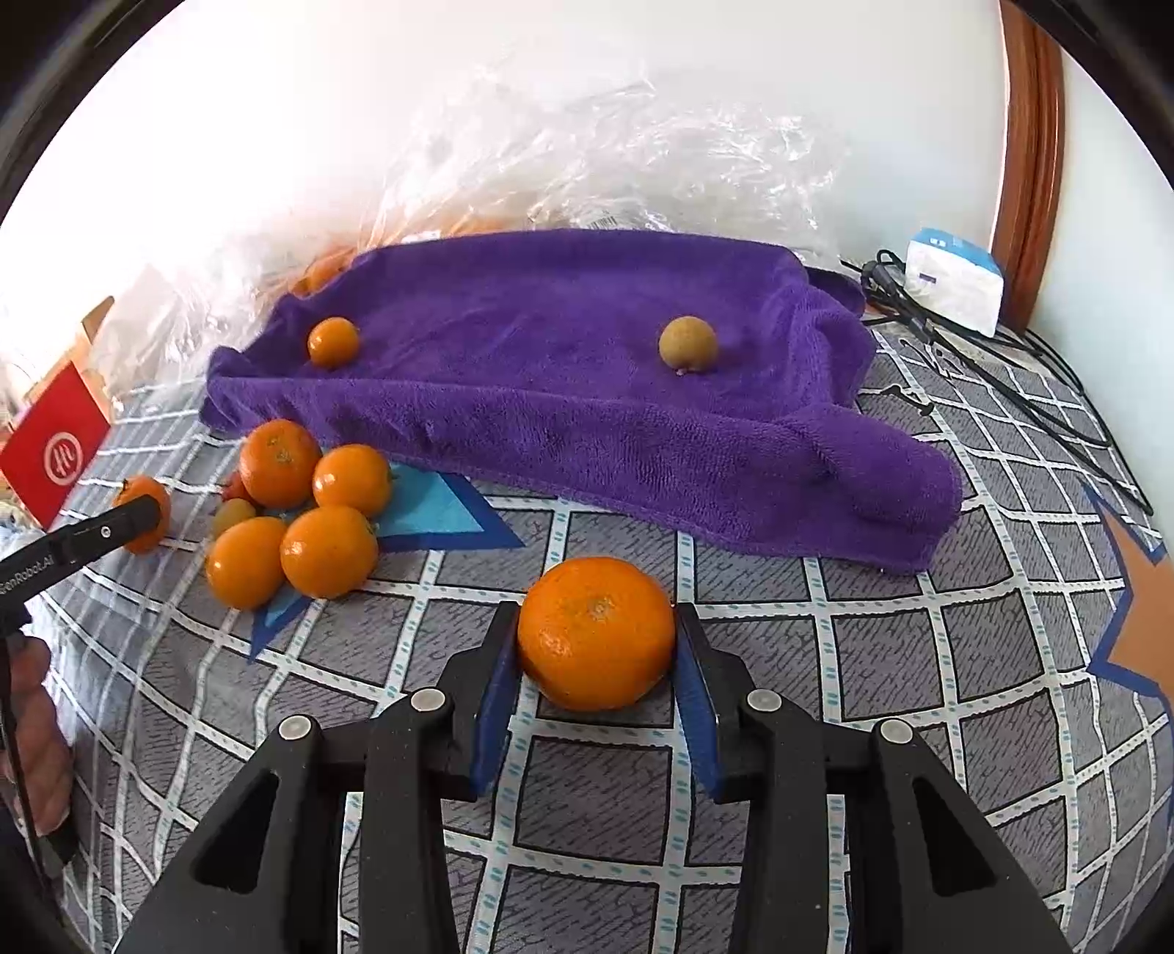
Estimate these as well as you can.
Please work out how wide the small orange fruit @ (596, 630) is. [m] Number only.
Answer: 0.037
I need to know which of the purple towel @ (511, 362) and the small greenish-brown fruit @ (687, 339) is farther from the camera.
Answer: purple towel
